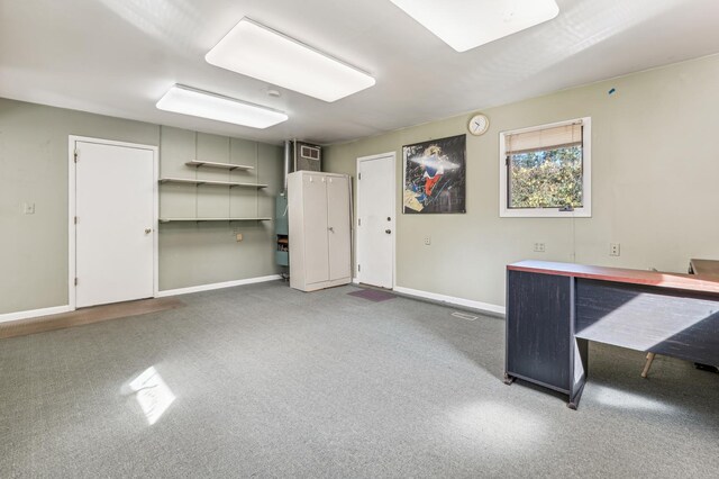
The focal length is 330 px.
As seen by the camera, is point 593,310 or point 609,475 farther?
point 593,310

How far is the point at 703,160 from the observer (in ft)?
9.37

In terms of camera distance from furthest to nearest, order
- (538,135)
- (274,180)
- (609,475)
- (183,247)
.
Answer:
(274,180), (183,247), (538,135), (609,475)

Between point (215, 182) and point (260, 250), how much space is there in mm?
1488

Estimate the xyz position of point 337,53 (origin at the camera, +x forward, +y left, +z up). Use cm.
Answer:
(278, 19, 157)

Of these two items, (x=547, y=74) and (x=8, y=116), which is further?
(x=8, y=116)

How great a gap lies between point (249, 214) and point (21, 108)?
3093 millimetres

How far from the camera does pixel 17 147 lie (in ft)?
12.7

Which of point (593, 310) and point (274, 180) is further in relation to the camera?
point (274, 180)

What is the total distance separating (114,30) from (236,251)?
384cm

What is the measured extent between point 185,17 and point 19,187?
340 cm

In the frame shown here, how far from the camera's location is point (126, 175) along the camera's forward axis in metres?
4.64

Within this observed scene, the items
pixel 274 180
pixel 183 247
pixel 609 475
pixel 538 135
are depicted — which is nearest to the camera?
pixel 609 475

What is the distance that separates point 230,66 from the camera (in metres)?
2.73

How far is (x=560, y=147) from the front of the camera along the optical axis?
3588mm

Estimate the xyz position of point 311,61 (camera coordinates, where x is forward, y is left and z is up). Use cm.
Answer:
(272, 40, 148)

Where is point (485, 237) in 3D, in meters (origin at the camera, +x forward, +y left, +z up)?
(4.23, -1.63, 0.02)

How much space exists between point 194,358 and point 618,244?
13.5 ft

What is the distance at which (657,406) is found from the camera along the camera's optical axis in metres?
2.06

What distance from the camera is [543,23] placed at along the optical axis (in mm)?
2359

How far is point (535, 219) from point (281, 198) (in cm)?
409

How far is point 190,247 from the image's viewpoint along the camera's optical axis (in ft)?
17.4

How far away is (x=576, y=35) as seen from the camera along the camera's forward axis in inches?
99.4
